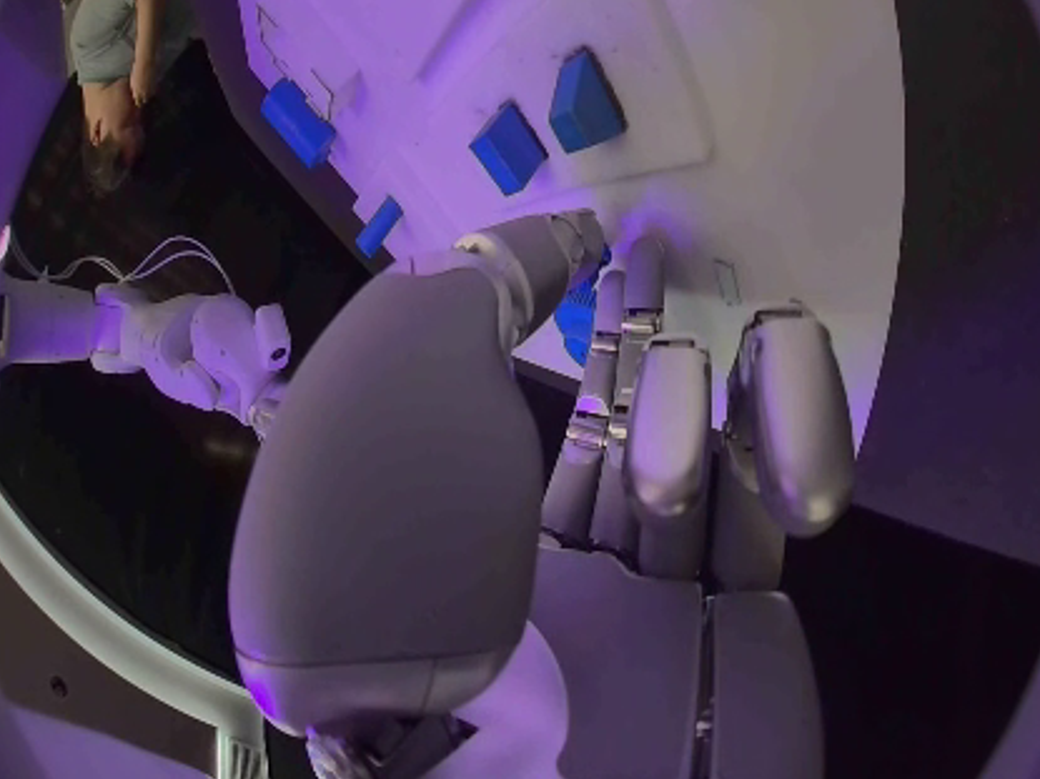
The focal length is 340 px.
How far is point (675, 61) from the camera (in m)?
0.07
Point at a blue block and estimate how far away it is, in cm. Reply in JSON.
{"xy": [585, 111], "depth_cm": 7.9}
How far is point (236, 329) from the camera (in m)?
0.29
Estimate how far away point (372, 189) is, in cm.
25.7
